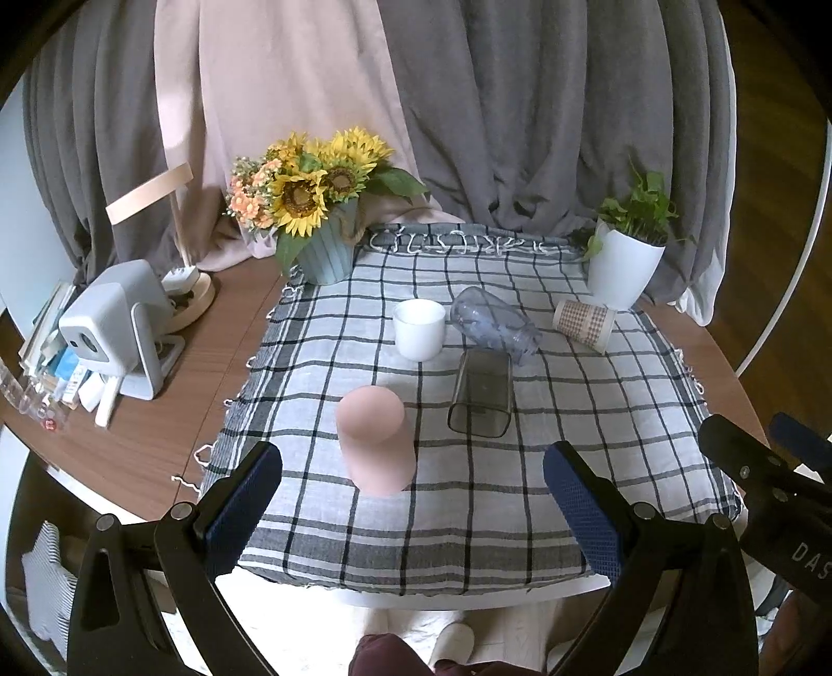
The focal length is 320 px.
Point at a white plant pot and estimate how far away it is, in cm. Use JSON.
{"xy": [622, 271], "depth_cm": 46.0}
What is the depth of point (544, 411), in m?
0.373
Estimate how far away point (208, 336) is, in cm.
48.5
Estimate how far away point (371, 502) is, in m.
0.300
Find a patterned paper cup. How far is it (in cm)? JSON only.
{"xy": [584, 321], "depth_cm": 42.0}
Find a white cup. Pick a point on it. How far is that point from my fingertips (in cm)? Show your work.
Where the fingertips would meet: pixel (411, 436), depth ≈ 13.1 cm
White cup: pixel (419, 329), depth ≈ 38.6 cm
Forward = object depth − fingertip depth = 38.6 − 13.1 = 25.5 cm
Right of the fingertips ≈ 0.8 cm
Down from the fingertips ≈ -6.4 cm
Distance = √(forward² + right² + down²) = √(25.5² + 0.8² + (-6.4)²) = 26.3 cm
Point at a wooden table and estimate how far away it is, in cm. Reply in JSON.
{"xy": [172, 416], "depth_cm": 36.6}
